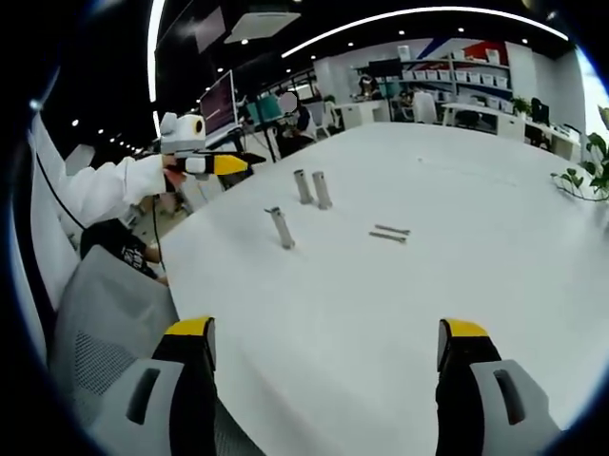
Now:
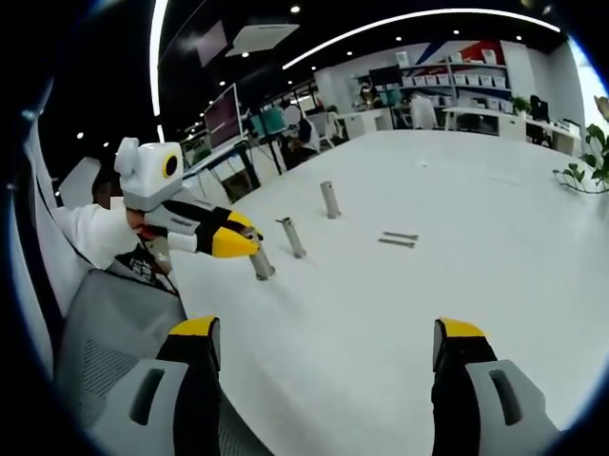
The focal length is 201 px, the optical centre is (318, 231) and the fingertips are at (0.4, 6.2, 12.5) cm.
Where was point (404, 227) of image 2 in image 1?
[397, 222]
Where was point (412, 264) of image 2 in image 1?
[403, 260]
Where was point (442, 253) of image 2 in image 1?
[434, 250]
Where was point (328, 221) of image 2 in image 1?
[319, 212]
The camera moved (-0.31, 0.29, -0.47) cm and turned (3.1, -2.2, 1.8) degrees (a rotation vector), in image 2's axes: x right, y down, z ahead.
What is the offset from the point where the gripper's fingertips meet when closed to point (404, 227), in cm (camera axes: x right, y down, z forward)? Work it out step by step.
In image 1: (397, 222)
Lens distortion: small
With the camera's turn undone = (397, 222) rotated by (-3.1, 2.2, -1.8) degrees = (406, 230)
Parallax in y = 230 - 227 = 3 px, too small to triangulate
Estimated depth ≈ 28.4 cm
Right of the camera ≈ 13.0 cm
Down from the camera ≈ -0.6 cm
Offset = (right, down, depth) - fingertips = (13.0, -0.6, 28.4) - (0.4, 6.2, 12.5) = (12.6, -6.8, 15.9) cm
Between the fingers? no
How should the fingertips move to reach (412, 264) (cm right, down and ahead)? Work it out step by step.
In image 1: (403, 260)
Lens distortion: small
With the camera's turn undone = (403, 260) rotated by (-3.1, 2.2, -1.8) degrees = (414, 269)
Parallax in y = 269 - 264 = 5 px, too small to triangulate
Estimated depth ≈ 22.2 cm
Right of the camera ≈ 11.4 cm
Down from the camera ≈ 4.0 cm
Offset = (right, down, depth) - fingertips = (11.4, 4.0, 22.2) - (0.4, 6.2, 12.5) = (11.0, -2.2, 9.7) cm
Between the fingers? no
